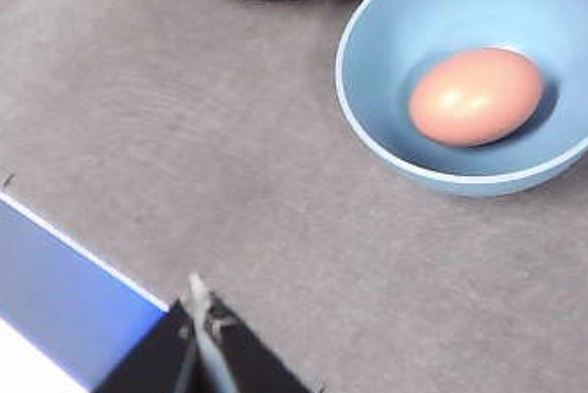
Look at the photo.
Input: what depth is the plate at
Use a full sentence.
Output: The camera sees the plate at a depth of 37.8 cm.
Input: what depth is the egg at
Use a full sentence.
Output: The camera sees the egg at a depth of 35.2 cm.
Input: Find the true width of the egg. Use a full sentence.
Output: Measured across, the egg comes to 5.8 cm.
